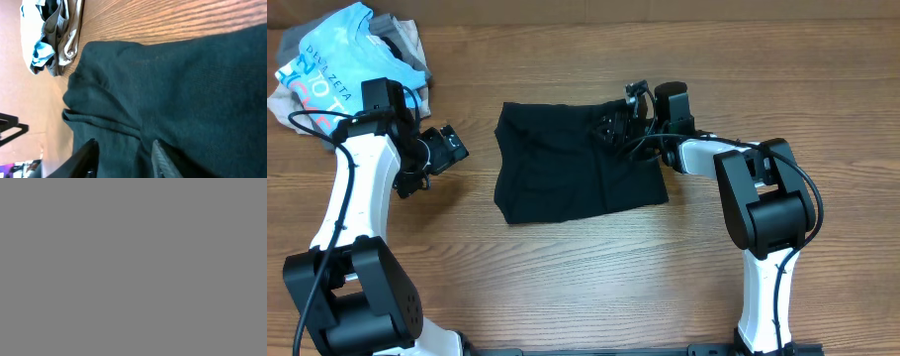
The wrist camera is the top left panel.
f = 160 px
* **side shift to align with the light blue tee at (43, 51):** left 8.2 inches
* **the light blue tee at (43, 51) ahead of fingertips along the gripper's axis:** 13.0 inches
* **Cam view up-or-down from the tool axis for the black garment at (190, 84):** up
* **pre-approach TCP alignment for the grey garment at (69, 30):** left 5.7 inches and up 1.5 inches
